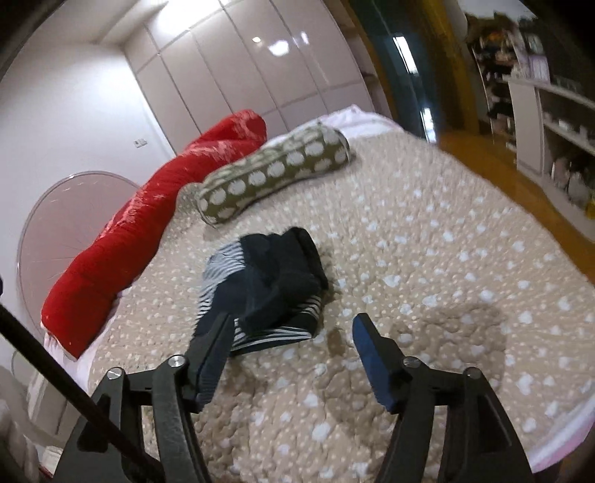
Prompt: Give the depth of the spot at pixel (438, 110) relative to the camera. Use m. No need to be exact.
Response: It's about 2.18 m away.

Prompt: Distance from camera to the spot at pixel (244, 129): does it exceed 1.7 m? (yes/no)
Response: No

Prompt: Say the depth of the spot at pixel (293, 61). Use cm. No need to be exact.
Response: It's 152 cm away.

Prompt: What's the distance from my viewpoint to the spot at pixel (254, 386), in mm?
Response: Estimated at 193 mm.

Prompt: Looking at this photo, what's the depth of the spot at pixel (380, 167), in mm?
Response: The spot at pixel (380, 167) sits about 430 mm away.

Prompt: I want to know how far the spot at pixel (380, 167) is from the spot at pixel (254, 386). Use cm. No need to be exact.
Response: Roughly 45 cm.

